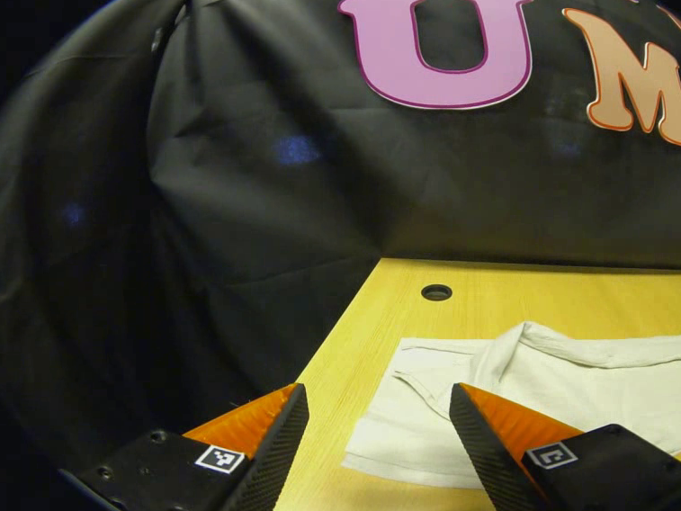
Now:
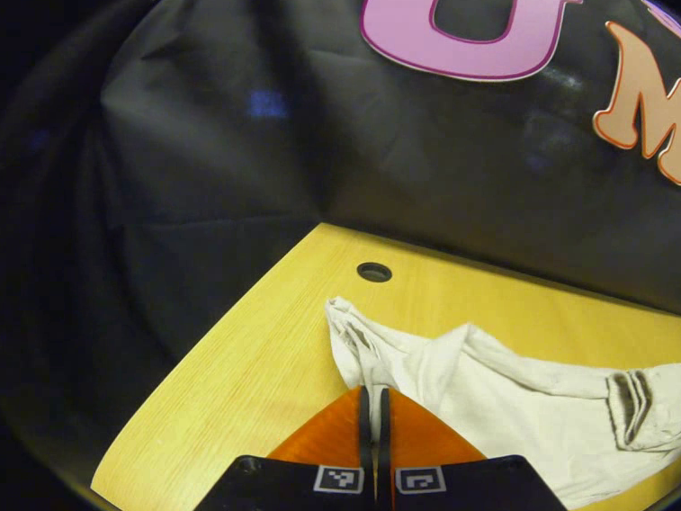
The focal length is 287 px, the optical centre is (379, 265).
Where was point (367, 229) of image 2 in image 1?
[423, 256]
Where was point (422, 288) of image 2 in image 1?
[480, 298]
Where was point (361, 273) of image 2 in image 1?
[425, 296]
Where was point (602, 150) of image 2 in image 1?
[605, 137]
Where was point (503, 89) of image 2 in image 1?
[503, 107]
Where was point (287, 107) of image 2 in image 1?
[326, 165]
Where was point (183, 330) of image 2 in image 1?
[273, 371]
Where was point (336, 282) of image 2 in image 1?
[406, 307]
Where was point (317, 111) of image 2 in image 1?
[353, 163]
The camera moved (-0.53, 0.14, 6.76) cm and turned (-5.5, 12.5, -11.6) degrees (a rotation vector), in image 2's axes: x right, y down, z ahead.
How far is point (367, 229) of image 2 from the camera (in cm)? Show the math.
In image 1: (423, 256)
Lens distortion: small
Corrected for the turn = (423, 256) rotated by (5.5, -12.5, 11.6) degrees = (364, 231)
Disparity in x = 364 - 367 = -3 px, too small to triangulate
Estimated depth ≈ 51.3 cm
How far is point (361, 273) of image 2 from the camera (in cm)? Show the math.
In image 1: (425, 296)
Lens distortion: small
Corrected for the turn = (425, 296) rotated by (5.5, -12.5, 11.6) degrees = (358, 270)
Disparity in x = 358 - 361 = -3 px, too small to triangulate
Estimated depth ≈ 41.2 cm
